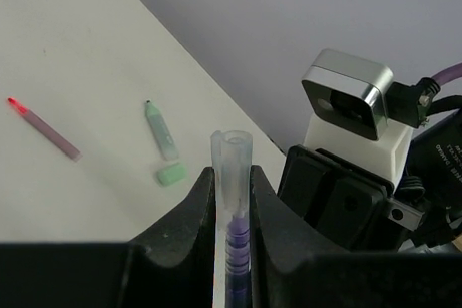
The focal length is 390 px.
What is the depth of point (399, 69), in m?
0.72
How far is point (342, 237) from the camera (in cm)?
19.8
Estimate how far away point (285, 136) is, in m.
0.86
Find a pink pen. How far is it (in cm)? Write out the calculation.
Location: (30, 116)
Opposite edges: (8, 98), (78, 158)
Apparent size = √((78 - 8)² + (158 - 98)²) = 92 px
Physical size ≈ 10.5 cm
Depth = focal length · physical size / apparent size = 390 · 10.5 / 92 = 44.5 cm
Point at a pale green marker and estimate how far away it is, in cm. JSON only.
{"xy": [163, 138], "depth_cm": 57.9}
